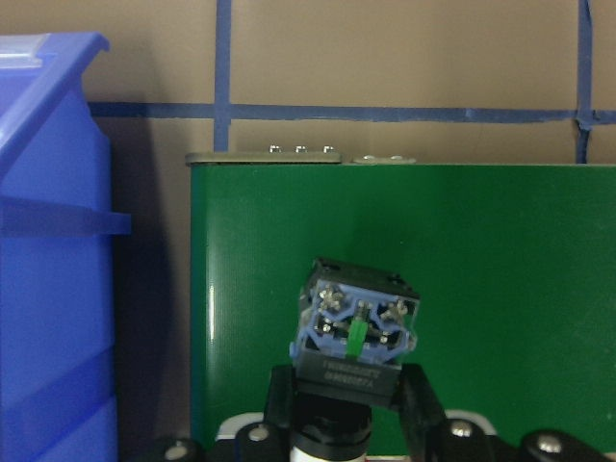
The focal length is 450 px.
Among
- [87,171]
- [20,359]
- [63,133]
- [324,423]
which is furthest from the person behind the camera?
[87,171]

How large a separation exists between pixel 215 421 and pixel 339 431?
104 millimetres

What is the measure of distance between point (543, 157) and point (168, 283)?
10.36 inches

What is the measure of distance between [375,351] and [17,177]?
0.510 feet

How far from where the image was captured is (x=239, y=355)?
225mm

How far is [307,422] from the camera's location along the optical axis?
0.474 ft

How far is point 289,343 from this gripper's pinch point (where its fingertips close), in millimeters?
69

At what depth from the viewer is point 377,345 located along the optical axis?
0.147 meters

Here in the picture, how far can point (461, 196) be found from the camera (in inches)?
8.94

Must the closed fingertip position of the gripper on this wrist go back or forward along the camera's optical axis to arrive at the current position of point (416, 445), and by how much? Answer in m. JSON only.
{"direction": "back", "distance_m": 0.030}

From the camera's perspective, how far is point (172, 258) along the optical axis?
0.294 meters

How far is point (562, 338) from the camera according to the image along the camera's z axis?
8.94 inches

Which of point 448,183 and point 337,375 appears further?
point 448,183

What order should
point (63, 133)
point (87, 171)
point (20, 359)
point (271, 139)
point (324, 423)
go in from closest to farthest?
point (324, 423) → point (20, 359) → point (63, 133) → point (87, 171) → point (271, 139)

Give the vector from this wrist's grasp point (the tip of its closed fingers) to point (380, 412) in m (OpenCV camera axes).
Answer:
(0.022, 0.032, 0.061)

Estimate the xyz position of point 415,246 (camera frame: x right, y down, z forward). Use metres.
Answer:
(0.053, 0.007, 0.227)

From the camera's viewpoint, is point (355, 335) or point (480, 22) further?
point (480, 22)

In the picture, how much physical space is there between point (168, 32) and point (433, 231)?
0.708 feet

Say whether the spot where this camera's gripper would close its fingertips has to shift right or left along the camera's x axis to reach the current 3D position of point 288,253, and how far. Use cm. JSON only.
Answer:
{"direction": "left", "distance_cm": 2.4}

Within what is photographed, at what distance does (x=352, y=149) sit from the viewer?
29.7cm

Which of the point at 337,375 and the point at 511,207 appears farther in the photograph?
the point at 511,207

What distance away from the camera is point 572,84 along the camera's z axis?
0.300 meters

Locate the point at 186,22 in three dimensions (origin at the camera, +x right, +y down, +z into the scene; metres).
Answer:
(-0.082, -0.139, 0.296)

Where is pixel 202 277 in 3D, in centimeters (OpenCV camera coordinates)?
(-5.5, 2.3, 22.7)

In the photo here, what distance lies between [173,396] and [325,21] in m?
0.267

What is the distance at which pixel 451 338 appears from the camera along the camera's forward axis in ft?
0.742

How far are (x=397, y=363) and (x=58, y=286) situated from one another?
16.4 centimetres
